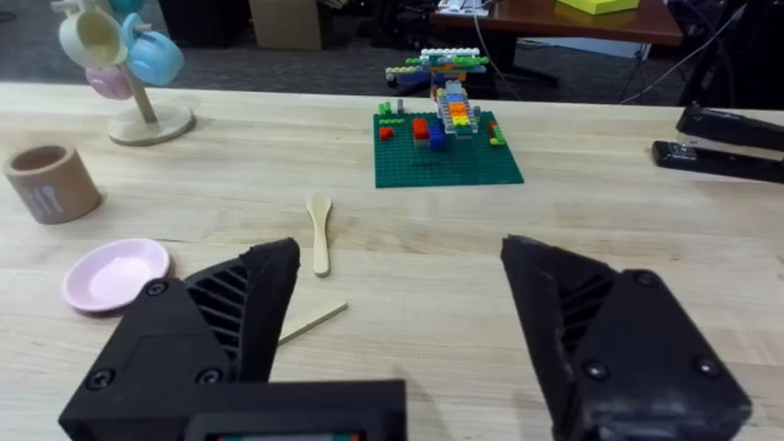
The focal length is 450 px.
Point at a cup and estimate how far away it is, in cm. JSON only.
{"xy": [47, 175], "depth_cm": 40.2}
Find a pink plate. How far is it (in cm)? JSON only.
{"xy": [104, 281], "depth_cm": 37.0}
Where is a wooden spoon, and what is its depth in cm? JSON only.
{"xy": [320, 203], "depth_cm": 44.9}
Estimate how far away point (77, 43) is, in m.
0.44
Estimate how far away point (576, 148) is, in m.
0.54
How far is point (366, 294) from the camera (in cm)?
36.5
